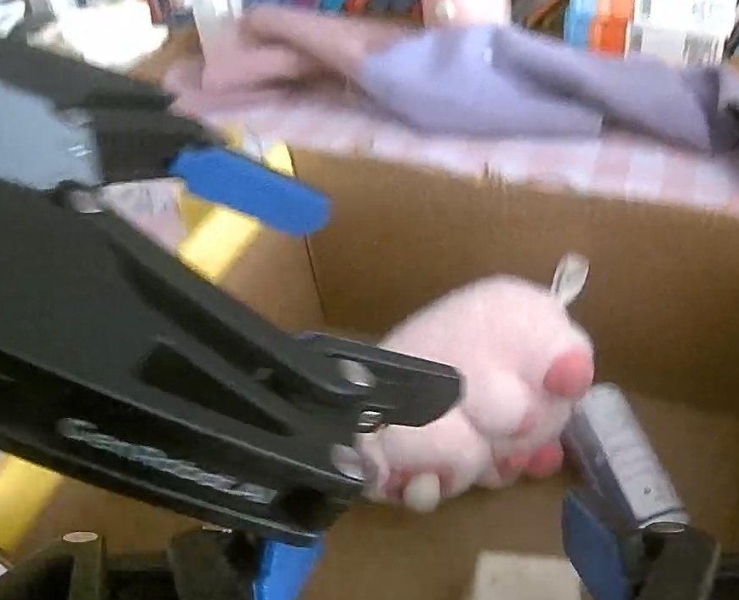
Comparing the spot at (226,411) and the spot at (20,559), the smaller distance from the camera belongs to the spot at (226,411).
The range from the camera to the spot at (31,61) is 0.149 m.
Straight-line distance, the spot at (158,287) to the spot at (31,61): 0.092 m.
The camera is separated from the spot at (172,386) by 0.100 m.
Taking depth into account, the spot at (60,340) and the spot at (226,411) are 0.030 m apart.
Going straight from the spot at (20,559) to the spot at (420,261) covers 0.214 m.
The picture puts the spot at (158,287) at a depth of 0.112 m.
